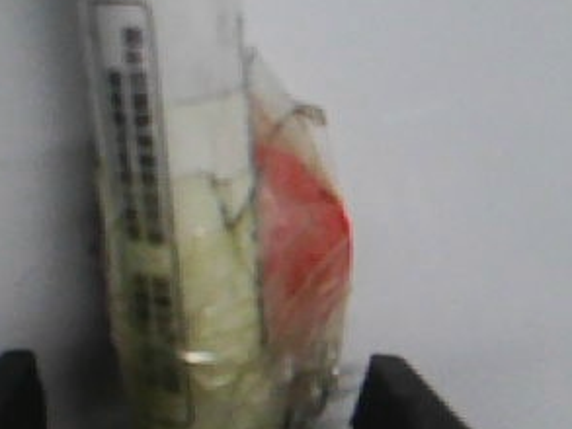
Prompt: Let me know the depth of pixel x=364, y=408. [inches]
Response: 4.3 inches.

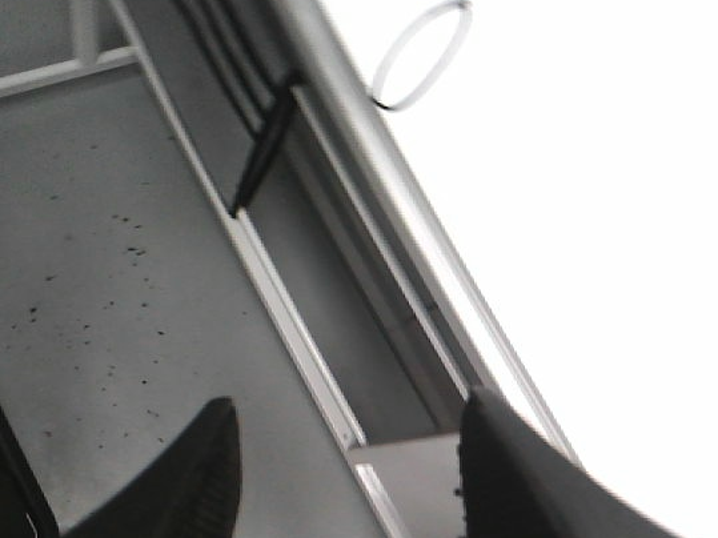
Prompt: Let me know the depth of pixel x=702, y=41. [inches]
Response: 10.7 inches.

